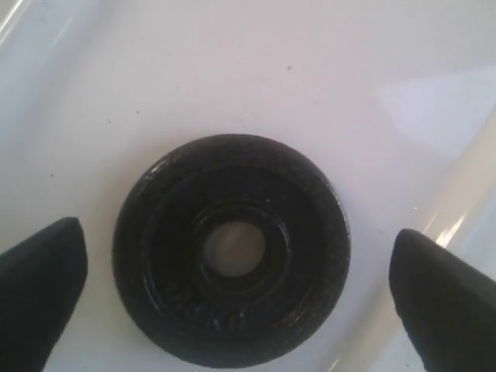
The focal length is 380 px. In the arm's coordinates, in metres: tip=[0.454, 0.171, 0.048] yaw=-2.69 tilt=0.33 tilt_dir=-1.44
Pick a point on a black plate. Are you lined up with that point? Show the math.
Black plate: at (231, 249)
Where the gripper would land: (236, 247)
Gap right in the picture: about -0.003 m
Gap up in the picture: about -0.001 m
Picture right, in the arm's axes = (cos(yaw), sin(yaw)) = (cos(-2.69), sin(-2.69)) = (-0.900, -0.436)
Picture up, in the arm's axes = (-sin(yaw), cos(yaw)) = (0.436, -0.900)
Move = gap right * picture right + gap up * picture up = -0.003 * (-0.900, -0.436) + (-0.001) * (0.436, -0.900) = (0.002, 0.002) m
New position = tip + move = (0.454, 0.171) + (0.002, 0.002) = (0.456, 0.173) m
Length of the move = sqrt(0.002^2 + 0.002^2) = 0.003 m
Lined up (within 0.02 m)? 0.003 < 0.02, so yes
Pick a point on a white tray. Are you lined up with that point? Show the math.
White tray: at (372, 70)
Where the gripper would land: (236, 247)
Gap right in the picture: about 0.054 m
Gap up in the picture: about 0.072 m
Picture right, in the arm's axes = (cos(yaw), sin(yaw)) = (cos(-2.69), sin(-2.69)) = (-0.900, -0.436)
Picture up, in the arm's axes = (-sin(yaw), cos(yaw)) = (0.436, -0.900)
Move = gap right * picture right + gap up * picture up = 0.054 * (-0.900, -0.436) + 0.072 * (0.436, -0.900) = (-0.017, -0.088) m
New position = tip + move = (0.454, 0.171) + (-0.017, -0.088) = (0.437, 0.083) m
Length of the move = sqrt((-0.017)^2 + (-0.088)^2) = 0.090 m
Lined up (within 0.02 m)? 0.090 >= 0.02, so no
